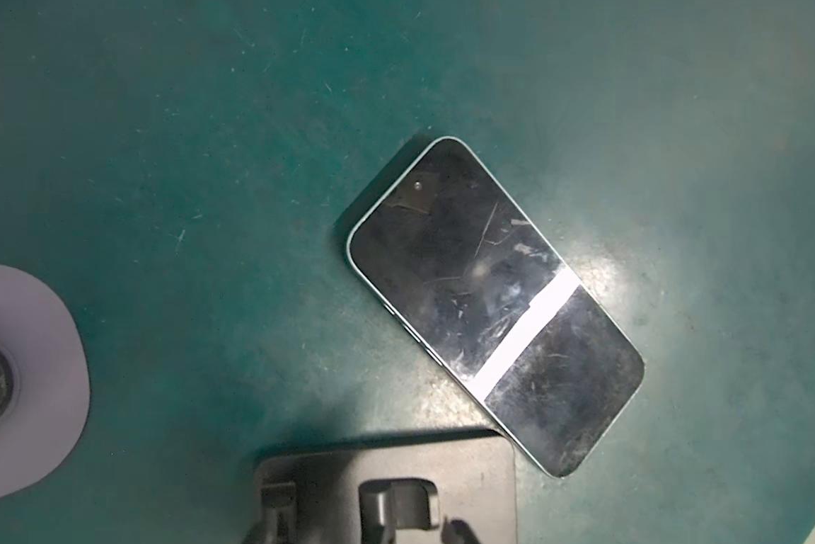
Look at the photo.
Q1. left or right: which way does the black phone stand at [485, 491] go to reach the round-based stand at [39, 403]?
A1. left

Q2. quick one: does the dark phone move right or left to get to the round-based stand at [39, 403]?
A2. left

Q3. So the gripper opens to 5.4 cm. Is the dark phone too wide for it?
A3. Yes

Q4. With respect to the picture, does the dark phone head down or up to reach the black phone stand at [485, 491]?
A4. down

